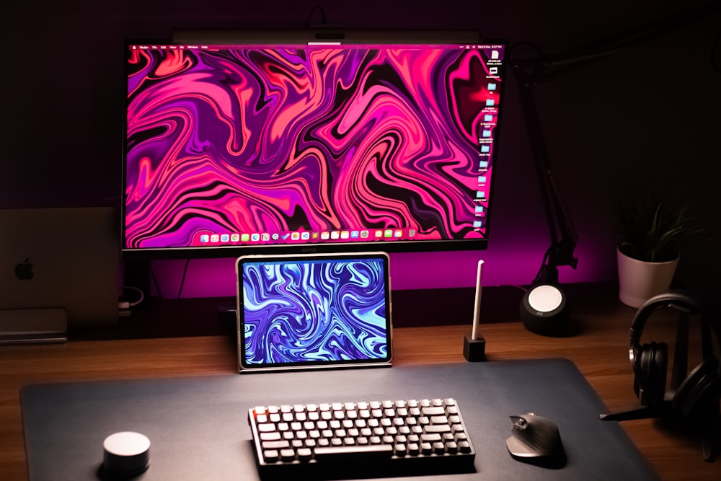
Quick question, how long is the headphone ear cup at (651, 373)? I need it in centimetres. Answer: I'd put the headphone ear cup at (651, 373) at 9.9 centimetres.
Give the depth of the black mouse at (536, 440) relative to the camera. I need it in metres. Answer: Depth: 2.027 metres.
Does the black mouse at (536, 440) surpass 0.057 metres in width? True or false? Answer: true
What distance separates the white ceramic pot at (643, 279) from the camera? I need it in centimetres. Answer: That's 248.2 centimetres.
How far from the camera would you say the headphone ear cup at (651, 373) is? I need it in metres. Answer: Looks like 2.101 metres.
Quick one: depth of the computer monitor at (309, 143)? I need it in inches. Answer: The camera is 89.2 inches from the computer monitor at (309, 143).
